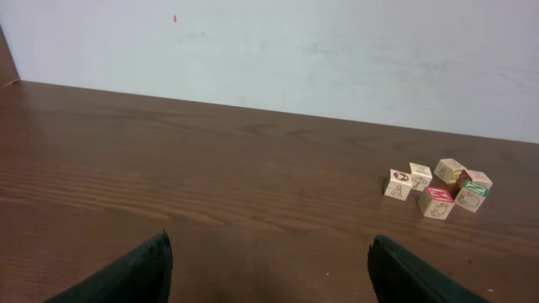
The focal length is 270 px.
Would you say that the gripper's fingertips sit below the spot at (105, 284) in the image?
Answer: no
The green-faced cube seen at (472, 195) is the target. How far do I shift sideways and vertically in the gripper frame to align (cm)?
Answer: right 28.6, down 15.3
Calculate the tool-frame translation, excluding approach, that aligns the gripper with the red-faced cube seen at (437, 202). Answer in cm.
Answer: right 21.8, down 14.4
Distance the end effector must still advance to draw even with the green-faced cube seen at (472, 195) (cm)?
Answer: 24.9
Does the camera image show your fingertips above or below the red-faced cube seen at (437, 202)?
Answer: below
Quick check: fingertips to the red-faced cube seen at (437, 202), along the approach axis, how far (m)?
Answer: 0.220
